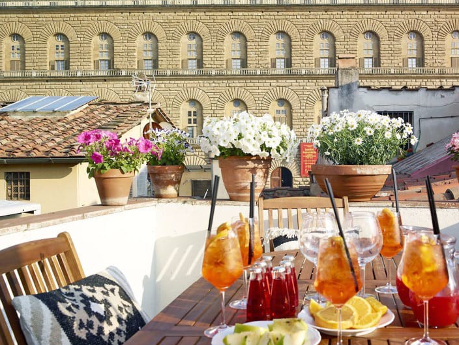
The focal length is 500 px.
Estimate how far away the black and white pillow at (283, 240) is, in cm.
283.6
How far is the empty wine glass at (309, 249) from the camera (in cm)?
157.2
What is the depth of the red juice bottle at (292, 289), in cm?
145.7
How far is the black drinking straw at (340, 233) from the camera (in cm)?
120.0
